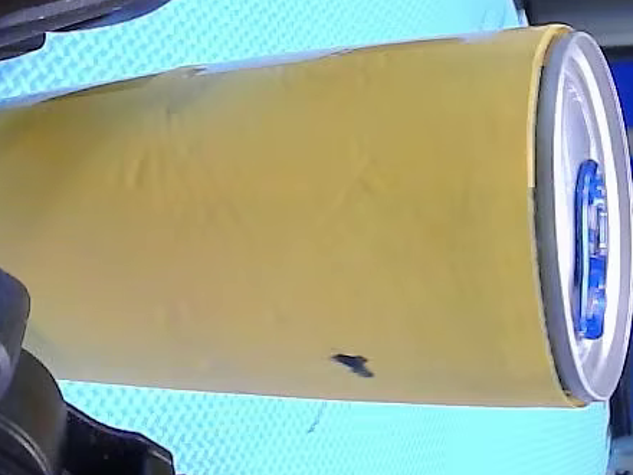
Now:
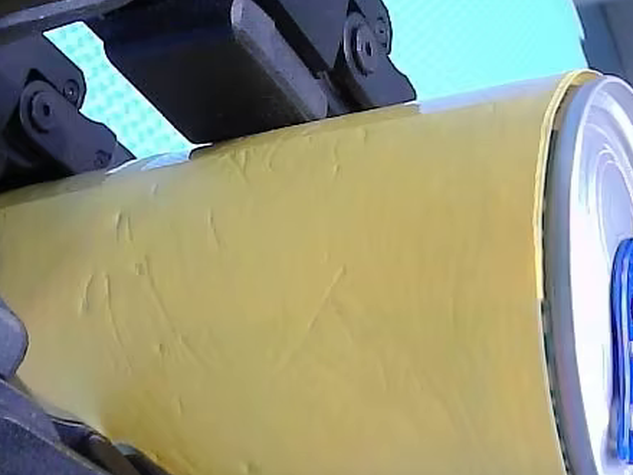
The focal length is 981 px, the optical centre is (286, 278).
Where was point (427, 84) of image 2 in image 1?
out of view
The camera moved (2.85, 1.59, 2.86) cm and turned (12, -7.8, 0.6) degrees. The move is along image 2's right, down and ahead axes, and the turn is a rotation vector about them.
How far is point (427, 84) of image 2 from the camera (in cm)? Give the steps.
Match in image 1: out of view, so can't triangulate
Depth by eye ≈ 36.4 cm
